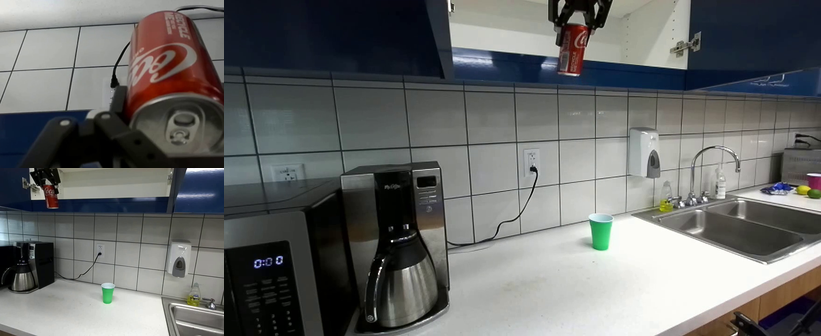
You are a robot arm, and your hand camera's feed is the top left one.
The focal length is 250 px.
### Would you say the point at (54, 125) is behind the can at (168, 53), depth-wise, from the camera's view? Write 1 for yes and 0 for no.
0

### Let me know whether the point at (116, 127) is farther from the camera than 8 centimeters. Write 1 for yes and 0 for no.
1

